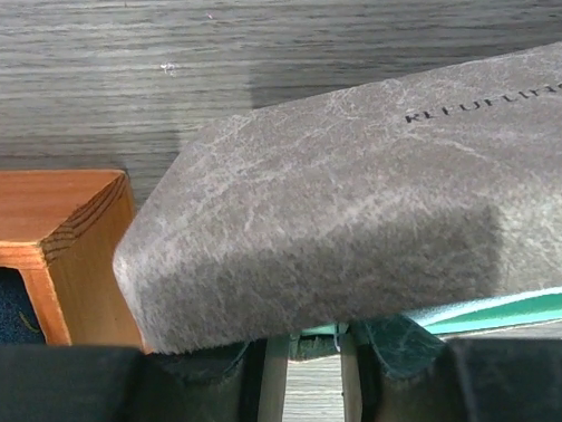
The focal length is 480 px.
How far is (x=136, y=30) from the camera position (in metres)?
0.136

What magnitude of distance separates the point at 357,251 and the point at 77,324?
3.38 inches

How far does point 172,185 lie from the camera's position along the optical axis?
0.100m

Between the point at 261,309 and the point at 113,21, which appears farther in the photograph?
the point at 113,21

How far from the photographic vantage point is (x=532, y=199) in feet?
0.209

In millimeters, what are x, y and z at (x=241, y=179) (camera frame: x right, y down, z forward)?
(-7, -6, 93)

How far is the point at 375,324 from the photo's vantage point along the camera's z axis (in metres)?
0.092

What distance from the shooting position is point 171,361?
0.077 m

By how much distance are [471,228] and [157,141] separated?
107mm

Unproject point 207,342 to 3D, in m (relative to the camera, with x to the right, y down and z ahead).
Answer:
(-0.012, 0.021, 0.079)

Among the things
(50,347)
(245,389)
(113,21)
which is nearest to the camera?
(50,347)

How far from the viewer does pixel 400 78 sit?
0.408 feet

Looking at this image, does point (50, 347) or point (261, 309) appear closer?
point (50, 347)

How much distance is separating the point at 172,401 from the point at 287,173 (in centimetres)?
5.2

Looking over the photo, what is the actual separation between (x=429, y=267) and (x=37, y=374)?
0.052 meters

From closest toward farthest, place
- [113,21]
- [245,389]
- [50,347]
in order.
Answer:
[50,347], [245,389], [113,21]

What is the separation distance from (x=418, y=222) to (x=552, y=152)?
2.4 cm

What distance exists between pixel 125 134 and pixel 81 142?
14 mm

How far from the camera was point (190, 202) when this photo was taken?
0.089 m

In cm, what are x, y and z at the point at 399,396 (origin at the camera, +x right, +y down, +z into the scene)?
(1.1, 1.7, 4.4)

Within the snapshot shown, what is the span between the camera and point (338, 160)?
3.48 inches

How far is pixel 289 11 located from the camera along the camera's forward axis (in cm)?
12.9

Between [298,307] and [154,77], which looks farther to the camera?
[154,77]
